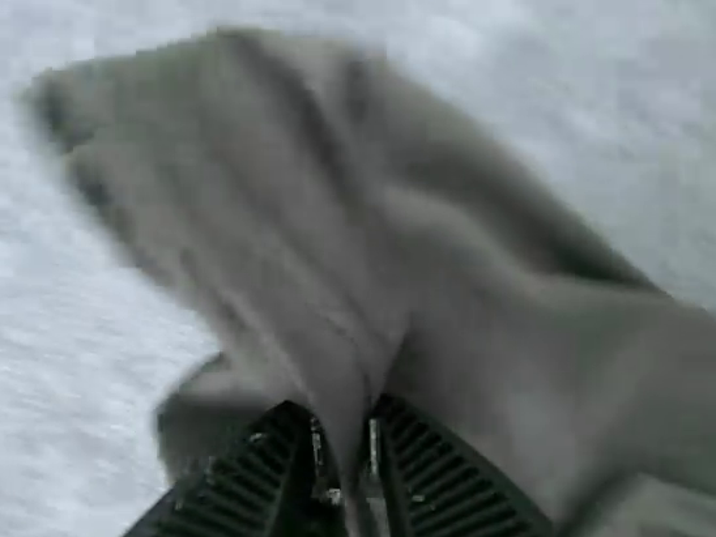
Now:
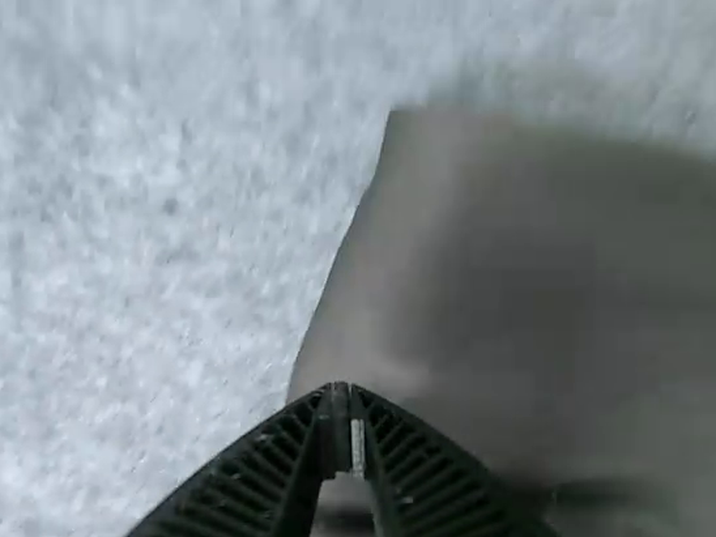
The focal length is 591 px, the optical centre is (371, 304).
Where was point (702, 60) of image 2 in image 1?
out of view
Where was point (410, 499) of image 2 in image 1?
on the gripper
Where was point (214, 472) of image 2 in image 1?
on the gripper
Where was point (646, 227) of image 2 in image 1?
out of view
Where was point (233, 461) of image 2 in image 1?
on the gripper
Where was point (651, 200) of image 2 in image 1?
out of view
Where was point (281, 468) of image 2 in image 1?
on the gripper
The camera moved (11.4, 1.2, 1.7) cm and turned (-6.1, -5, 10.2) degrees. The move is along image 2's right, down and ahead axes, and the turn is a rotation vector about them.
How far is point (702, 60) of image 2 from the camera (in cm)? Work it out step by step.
Same point in image 1: out of view, so can't triangulate
Depth by eye ≈ 14.2 cm
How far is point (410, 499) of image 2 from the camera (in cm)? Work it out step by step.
Same point in image 1: it moves with the camera, so can't triangulate
Depth by eye ≈ 9.3 cm
